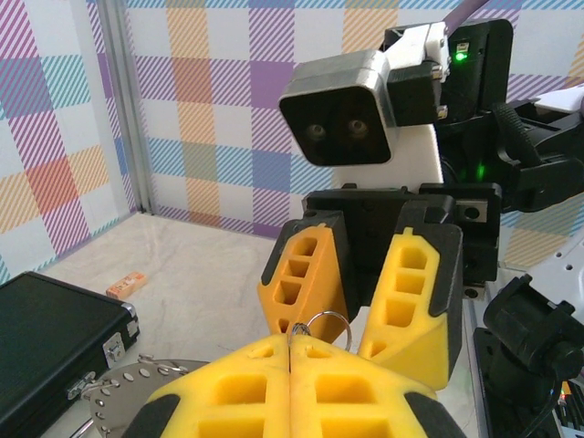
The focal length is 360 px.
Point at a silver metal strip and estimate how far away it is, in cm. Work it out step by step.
Position in the image: (134, 160)
Edge pixels: (117, 108), (138, 105)
Size in pixels = √((138 − 117)² + (108 − 105)²) = 21 px
Actual size ≈ 4.7 cm
Depth = focal length × actual size ÷ size in pixels = 360 × 4.7 ÷ 21 = 80.6 cm
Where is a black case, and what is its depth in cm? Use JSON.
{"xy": [57, 324], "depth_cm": 43.4}
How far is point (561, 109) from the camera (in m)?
0.255
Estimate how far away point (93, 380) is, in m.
0.412
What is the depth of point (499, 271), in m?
0.667
